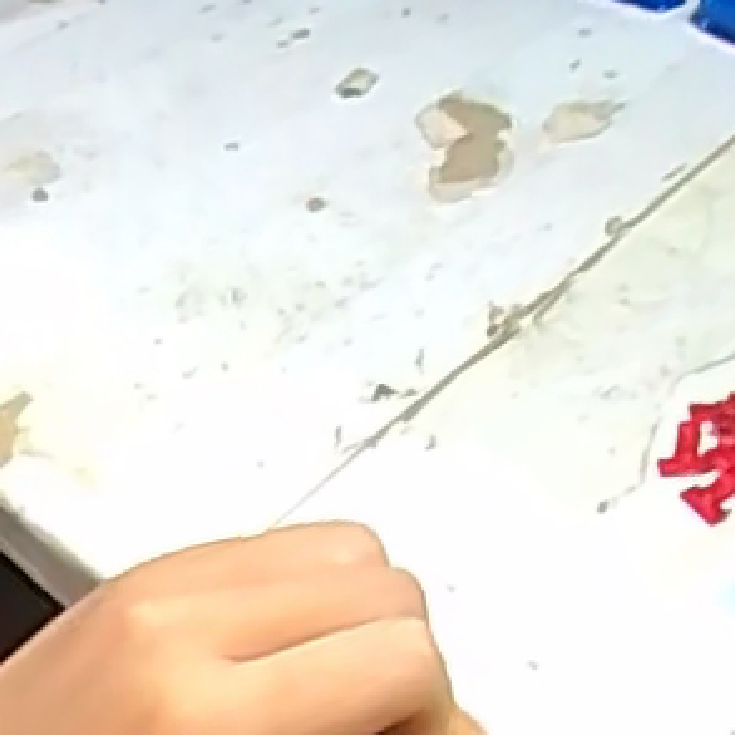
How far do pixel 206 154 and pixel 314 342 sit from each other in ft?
0.32

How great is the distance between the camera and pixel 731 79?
1.458 feet

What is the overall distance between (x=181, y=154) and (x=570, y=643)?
0.691 ft

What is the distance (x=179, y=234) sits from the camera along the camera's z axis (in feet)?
1.36

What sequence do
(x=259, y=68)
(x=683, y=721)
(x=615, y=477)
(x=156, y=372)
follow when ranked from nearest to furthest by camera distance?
(x=683, y=721) < (x=615, y=477) < (x=156, y=372) < (x=259, y=68)

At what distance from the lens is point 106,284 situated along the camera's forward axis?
1.305ft

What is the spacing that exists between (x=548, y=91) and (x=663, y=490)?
165 millimetres

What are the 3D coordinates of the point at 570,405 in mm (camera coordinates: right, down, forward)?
(48, 9, 351)

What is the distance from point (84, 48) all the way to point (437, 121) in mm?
134

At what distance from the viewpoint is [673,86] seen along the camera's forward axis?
0.45 meters

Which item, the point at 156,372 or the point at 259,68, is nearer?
the point at 156,372

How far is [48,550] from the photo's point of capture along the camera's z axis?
0.34m

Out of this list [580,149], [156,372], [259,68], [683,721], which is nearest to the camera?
[683,721]

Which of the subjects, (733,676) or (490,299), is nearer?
(733,676)

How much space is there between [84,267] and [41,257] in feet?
0.05

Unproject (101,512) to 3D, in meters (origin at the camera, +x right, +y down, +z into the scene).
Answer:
(-0.061, 0.033, 0.341)

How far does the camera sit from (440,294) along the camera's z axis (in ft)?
1.25

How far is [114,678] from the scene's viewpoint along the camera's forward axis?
0.25 meters

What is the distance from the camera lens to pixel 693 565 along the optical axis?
31.3cm

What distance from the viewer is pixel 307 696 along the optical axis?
24.0 cm

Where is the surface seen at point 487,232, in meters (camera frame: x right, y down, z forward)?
(0.033, -0.037, 0.401)

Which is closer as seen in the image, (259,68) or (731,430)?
(731,430)

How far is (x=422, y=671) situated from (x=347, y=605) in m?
0.02
